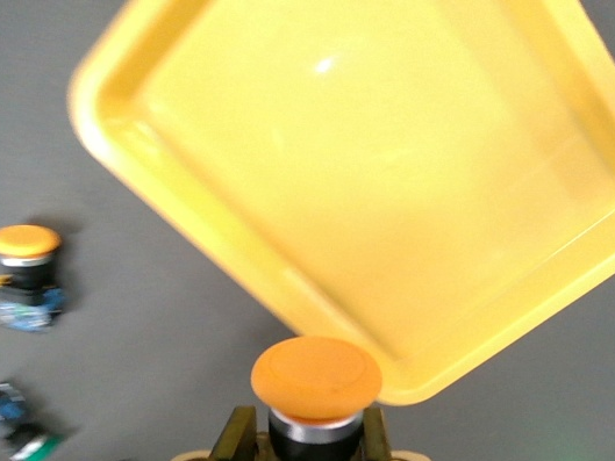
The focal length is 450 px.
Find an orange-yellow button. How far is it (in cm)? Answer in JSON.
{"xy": [313, 377], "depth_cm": 13.1}
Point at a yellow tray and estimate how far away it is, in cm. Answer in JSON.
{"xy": [415, 173], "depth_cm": 31.4}
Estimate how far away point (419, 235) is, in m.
0.33
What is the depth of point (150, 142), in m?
0.30
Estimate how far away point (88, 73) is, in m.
0.26
